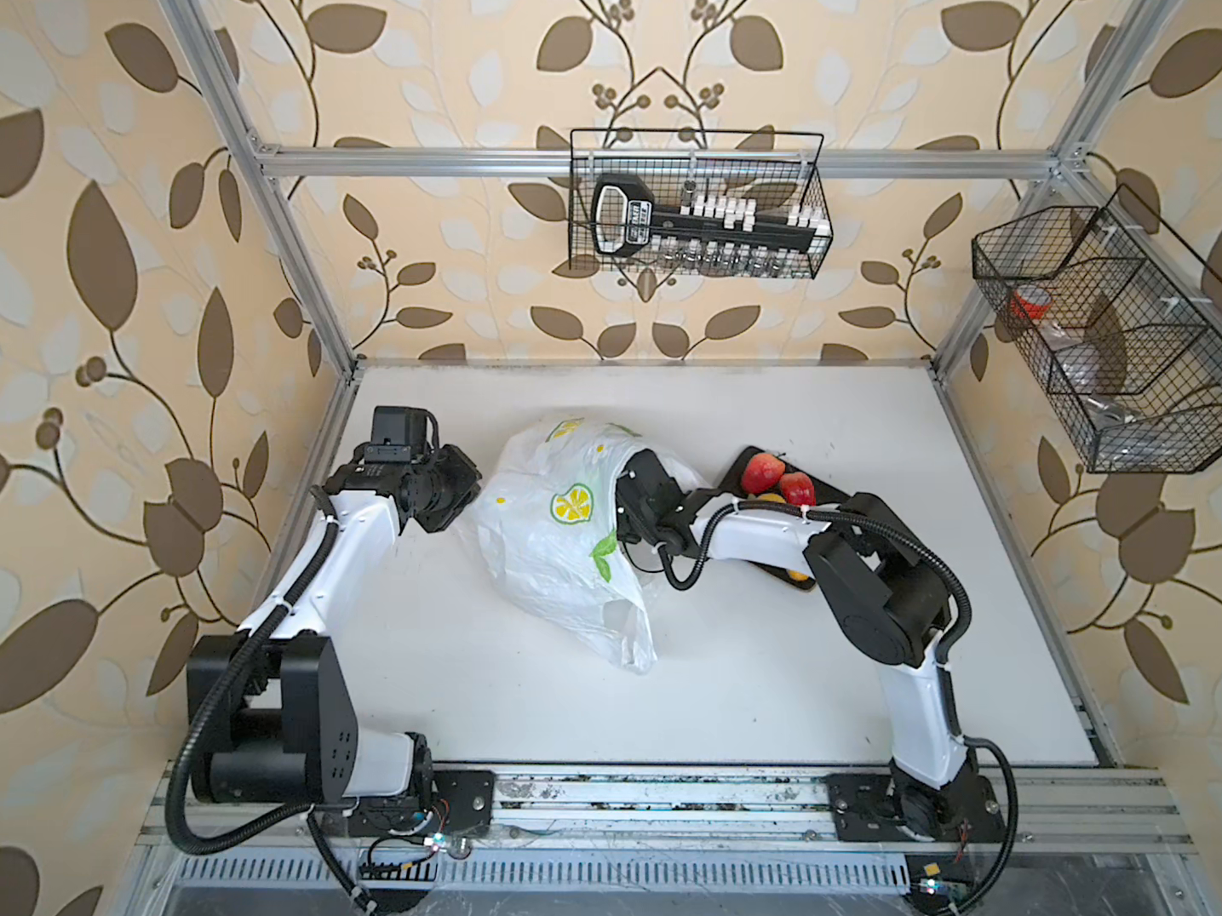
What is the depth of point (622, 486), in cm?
77.2
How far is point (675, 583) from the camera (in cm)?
69.0
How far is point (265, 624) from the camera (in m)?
0.442
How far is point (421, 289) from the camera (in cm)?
113.8
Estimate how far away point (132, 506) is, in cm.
72.5
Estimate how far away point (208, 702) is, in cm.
39.2
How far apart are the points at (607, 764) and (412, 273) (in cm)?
84.3
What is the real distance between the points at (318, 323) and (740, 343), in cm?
80.6
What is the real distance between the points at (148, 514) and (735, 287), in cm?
93.9
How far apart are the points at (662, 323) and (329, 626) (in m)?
0.871
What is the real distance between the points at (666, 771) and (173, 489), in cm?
71.3
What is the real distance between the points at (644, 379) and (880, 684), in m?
0.747
